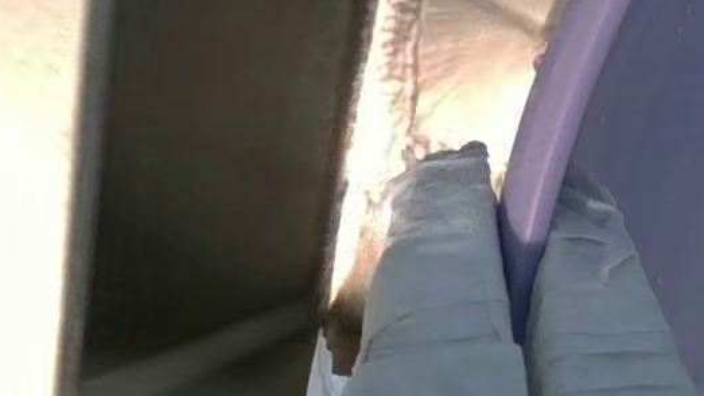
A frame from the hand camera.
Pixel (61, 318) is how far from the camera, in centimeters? 42.1
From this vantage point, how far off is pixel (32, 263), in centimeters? 42.5
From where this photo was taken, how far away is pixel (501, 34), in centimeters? 54.5
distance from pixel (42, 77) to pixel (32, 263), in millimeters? 88
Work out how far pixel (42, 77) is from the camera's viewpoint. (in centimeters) 40.7
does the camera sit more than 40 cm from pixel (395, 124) Yes.
